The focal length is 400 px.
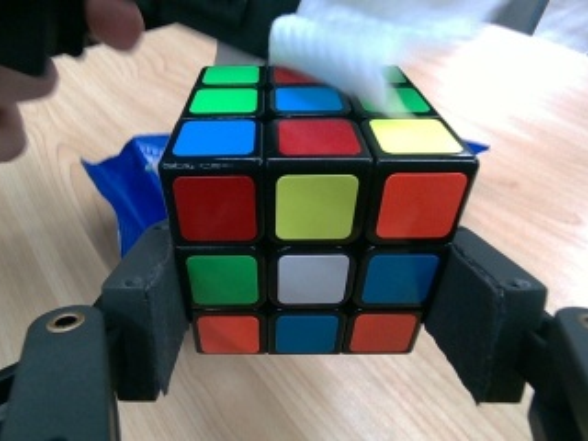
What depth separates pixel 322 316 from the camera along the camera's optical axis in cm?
9.2

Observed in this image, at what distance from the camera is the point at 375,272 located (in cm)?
8.5

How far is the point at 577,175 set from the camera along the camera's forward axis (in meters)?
0.286

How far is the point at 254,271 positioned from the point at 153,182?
14.2 centimetres

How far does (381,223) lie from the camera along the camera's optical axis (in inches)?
3.12

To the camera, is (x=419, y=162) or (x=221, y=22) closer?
(x=419, y=162)

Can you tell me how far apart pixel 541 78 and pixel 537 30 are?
2.107 m

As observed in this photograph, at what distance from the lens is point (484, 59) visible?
1.331 ft

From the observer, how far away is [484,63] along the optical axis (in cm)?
39.9

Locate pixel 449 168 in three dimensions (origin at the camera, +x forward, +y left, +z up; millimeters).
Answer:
(74, -28, 9)

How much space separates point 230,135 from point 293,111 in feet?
0.052

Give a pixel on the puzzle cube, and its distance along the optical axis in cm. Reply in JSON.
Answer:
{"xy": [309, 215], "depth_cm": 7.8}

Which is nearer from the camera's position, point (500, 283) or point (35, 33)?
point (500, 283)

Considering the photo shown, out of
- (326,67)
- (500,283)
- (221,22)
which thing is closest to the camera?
(500,283)

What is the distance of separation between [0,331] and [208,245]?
170 millimetres

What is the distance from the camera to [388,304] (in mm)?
90

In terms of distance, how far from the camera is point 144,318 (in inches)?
2.59

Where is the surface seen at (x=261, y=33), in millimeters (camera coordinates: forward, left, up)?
(143, 12, 67)
